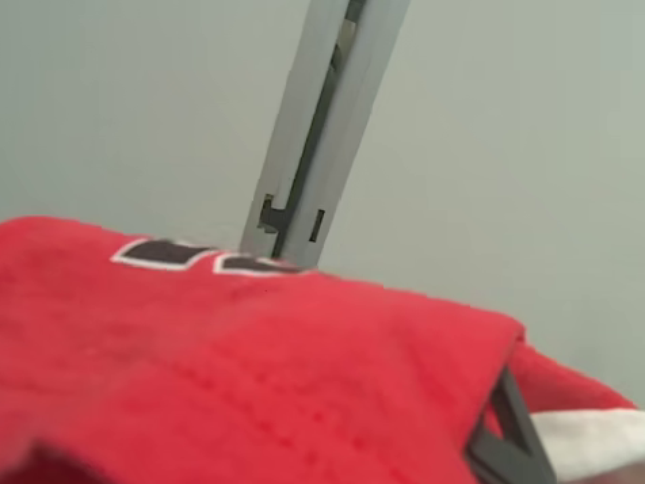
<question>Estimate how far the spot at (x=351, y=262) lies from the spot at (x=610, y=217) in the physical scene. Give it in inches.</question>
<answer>13.0 in</answer>
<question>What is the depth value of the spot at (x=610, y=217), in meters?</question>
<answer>0.774 m</answer>
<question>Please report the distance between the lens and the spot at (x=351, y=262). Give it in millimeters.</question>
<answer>710 mm</answer>
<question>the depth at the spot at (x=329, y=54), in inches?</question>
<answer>25.0 in</answer>
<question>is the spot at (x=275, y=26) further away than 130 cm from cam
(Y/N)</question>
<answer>N</answer>
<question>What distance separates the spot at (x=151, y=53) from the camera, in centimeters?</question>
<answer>59.6 cm</answer>
